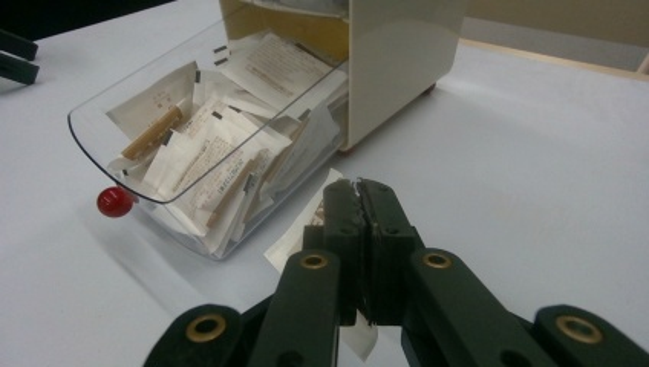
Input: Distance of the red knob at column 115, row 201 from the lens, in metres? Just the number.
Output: 0.18
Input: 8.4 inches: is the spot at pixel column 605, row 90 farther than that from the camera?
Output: yes
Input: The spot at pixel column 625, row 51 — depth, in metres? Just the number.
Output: 1.05
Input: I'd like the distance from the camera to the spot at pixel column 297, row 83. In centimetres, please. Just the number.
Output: 20
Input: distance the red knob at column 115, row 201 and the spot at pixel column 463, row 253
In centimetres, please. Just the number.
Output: 19
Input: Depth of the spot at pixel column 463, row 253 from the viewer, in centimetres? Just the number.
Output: 19
